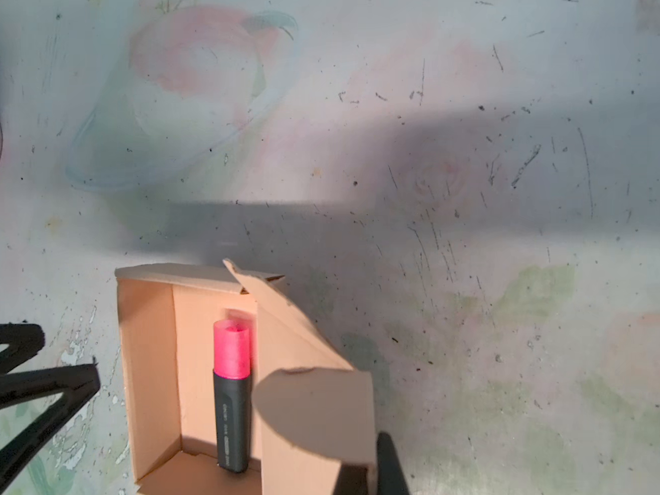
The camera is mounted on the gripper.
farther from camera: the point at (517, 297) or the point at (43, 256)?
the point at (43, 256)
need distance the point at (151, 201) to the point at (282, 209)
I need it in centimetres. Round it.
14cm
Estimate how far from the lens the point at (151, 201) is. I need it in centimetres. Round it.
33cm
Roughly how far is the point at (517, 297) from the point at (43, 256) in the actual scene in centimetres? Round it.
45cm
